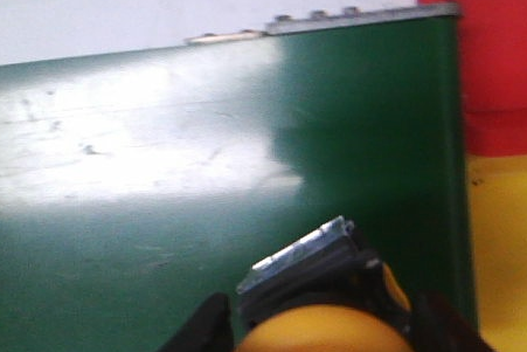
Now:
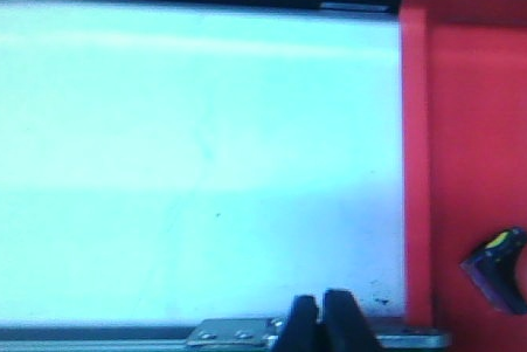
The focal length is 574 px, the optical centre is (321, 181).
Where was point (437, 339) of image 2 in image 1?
[447, 6]
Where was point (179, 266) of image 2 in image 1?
[185, 8]
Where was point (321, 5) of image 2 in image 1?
out of view
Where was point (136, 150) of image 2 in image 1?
out of view
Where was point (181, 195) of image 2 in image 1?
out of view
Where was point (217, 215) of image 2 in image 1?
out of view
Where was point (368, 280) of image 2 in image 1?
[380, 2]
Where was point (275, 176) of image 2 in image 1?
out of view
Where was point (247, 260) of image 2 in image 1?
out of view
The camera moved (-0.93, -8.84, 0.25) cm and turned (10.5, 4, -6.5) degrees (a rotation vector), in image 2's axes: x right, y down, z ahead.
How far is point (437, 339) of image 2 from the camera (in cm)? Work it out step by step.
In image 1: (447, 6)
Lens distortion: small
Corrected for the turn = (447, 6) rotated by (-10.5, -4, 6.5) degrees = (414, 130)
Disparity in y = 130 - 339 = -209 px
Pixels from centre = 130 - 181 = -51 px
Depth = (focal length · move down - pixels from centre · move ahead) / disparity = (574 · (-8.84) - (-51) · 0.25) / (-209) = (-5074.16 - (-12.75)) / (-209) = -5061.41 / (-209) = 24.2 cm
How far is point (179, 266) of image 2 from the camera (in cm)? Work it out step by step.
In image 1: (185, 8)
Lens distortion: small
Corrected for the turn = (185, 8) rotated by (-10.5, -4, 6.5) degrees = (163, 100)
Disparity in y = 100 - 266 = -166 px
Pixels from centre = 100 - 181 = -81 px
Depth = (focal length · move down - pixels from centre · move ahead) / disparity = (574 · (-8.84) - (-81) · 0.25) / (-166) = (-5074.16 - (-20.25)) / (-166) = -5053.91 / (-166) = 30.4 cm
